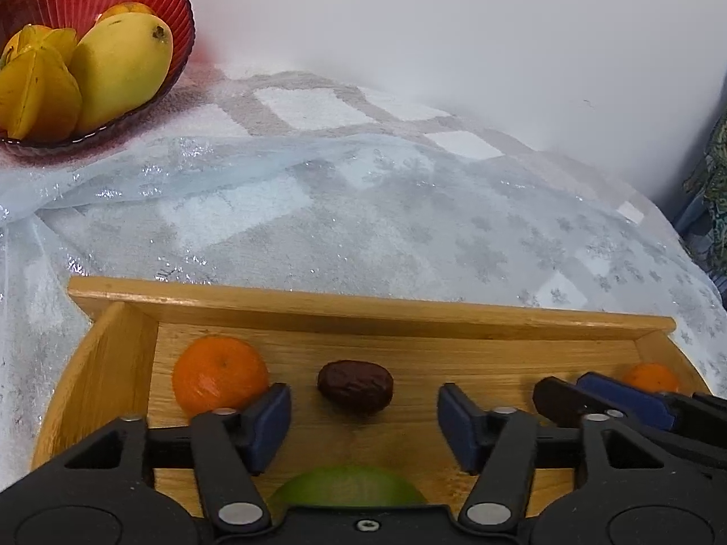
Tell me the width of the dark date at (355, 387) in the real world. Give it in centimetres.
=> Roughly 3.2 centimetres
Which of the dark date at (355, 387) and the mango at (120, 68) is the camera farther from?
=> The mango
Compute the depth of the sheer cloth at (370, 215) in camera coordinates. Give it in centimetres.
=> Roughly 27.7 centimetres
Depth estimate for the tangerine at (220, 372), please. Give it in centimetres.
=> Roughly 14.4 centimetres
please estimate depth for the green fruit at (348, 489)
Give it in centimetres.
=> Roughly 11.8 centimetres
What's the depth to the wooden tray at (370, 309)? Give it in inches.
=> Roughly 7.7 inches
